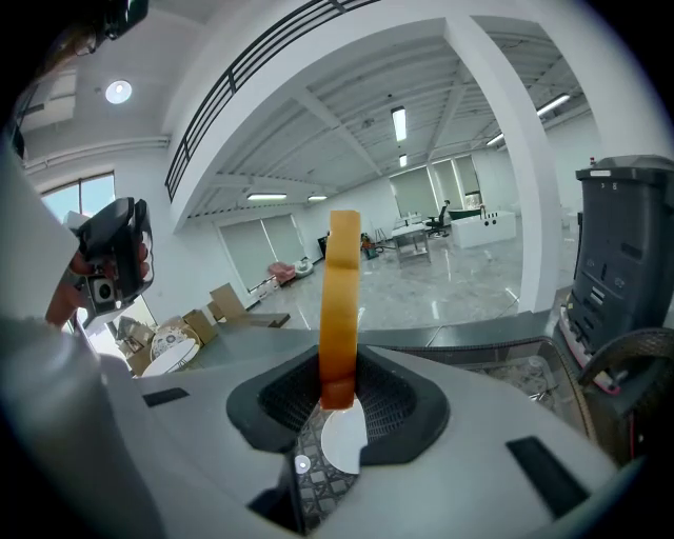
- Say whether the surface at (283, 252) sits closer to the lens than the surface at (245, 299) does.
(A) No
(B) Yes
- (A)
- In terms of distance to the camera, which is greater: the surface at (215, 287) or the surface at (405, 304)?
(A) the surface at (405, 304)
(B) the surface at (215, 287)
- (B)
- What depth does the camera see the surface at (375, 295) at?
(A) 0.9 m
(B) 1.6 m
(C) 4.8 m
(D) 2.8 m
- (D)
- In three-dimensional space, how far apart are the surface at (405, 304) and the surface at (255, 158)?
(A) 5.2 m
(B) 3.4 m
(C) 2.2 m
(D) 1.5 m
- (B)
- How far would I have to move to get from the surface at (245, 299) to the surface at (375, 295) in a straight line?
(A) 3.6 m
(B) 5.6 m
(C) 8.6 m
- (A)
